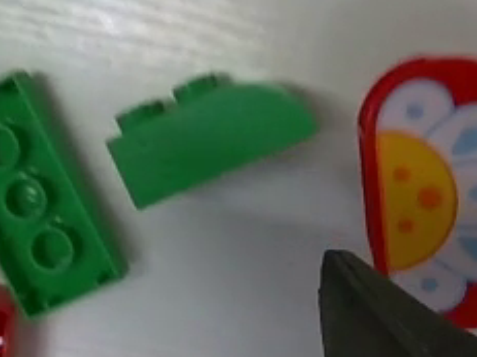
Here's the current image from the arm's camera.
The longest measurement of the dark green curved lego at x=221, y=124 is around 4.6 centimetres.
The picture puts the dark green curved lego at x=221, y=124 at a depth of 19.2 centimetres.
